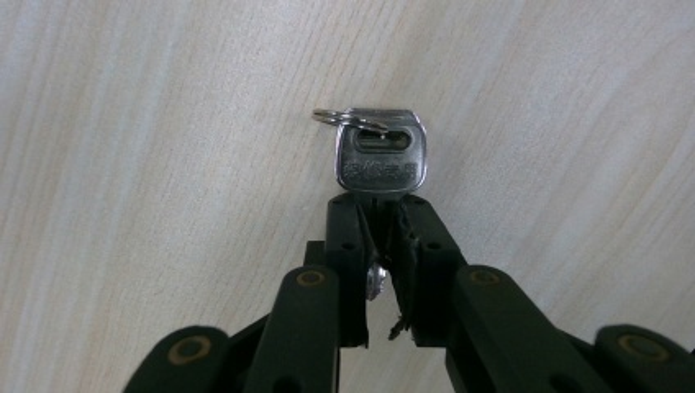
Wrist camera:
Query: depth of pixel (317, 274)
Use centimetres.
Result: ~7.1 cm
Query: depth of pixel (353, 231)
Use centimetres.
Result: ~7.8 cm
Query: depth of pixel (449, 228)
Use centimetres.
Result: ~11.0 cm
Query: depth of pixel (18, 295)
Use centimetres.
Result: ~11.7 cm
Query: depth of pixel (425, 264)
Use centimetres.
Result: ~7.3 cm
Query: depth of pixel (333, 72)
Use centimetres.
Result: ~9.9 cm
